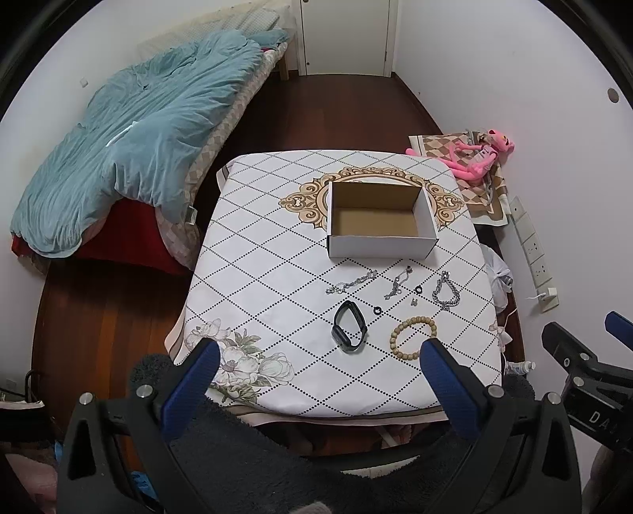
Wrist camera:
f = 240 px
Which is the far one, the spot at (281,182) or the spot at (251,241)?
the spot at (281,182)
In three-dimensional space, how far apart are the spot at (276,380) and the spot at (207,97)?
83 cm
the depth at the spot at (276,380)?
34 cm
